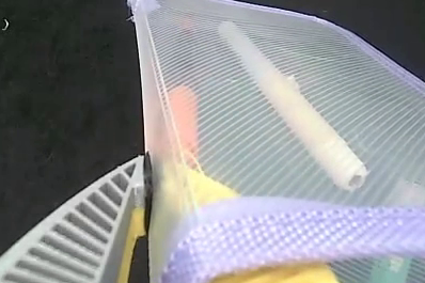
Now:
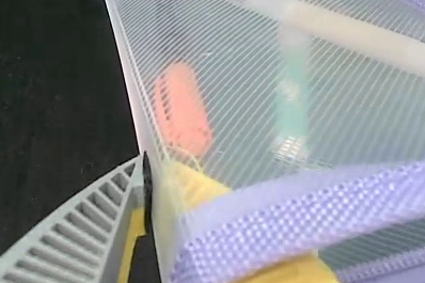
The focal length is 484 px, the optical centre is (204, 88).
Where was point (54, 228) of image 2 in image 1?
on the gripper
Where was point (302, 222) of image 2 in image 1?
moved
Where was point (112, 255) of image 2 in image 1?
on the gripper
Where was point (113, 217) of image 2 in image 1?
on the gripper
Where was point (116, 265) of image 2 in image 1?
on the gripper
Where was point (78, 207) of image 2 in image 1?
on the gripper
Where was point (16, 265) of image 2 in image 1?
on the gripper
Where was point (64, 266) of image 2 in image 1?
on the gripper
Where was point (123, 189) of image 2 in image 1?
on the gripper
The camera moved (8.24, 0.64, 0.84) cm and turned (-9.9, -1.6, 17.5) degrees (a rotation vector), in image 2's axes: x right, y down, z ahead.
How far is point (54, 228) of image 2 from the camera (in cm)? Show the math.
Match in image 1: it moves with the camera, so can't triangulate
Depth by eye ≈ 8.7 cm
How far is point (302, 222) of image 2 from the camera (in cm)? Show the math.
Match in image 1: it moved, so can't triangulate
Depth by eye ≈ 7.8 cm
